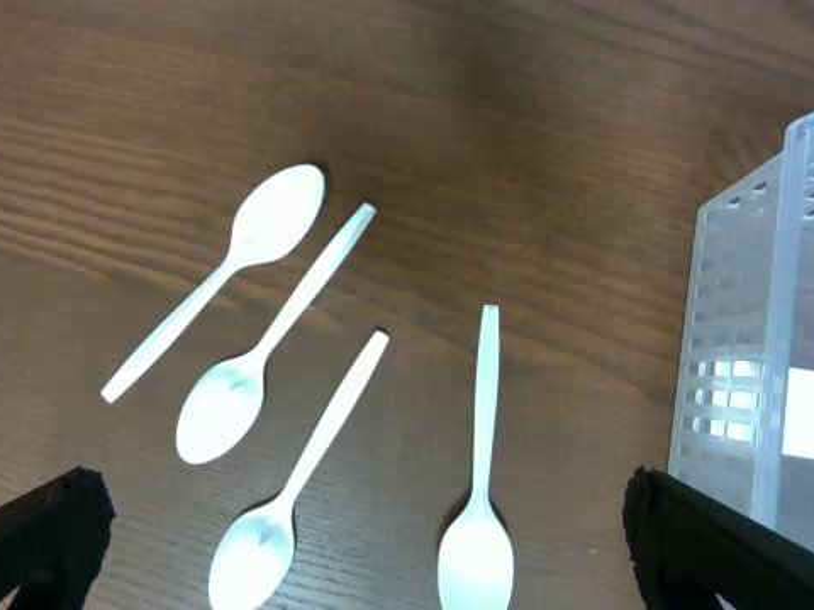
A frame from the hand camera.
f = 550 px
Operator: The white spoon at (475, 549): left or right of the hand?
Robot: right
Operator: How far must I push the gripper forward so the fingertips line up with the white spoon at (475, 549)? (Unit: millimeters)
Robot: 128
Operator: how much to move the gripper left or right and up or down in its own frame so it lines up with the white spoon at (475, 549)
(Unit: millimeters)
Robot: 60 right; 165 down
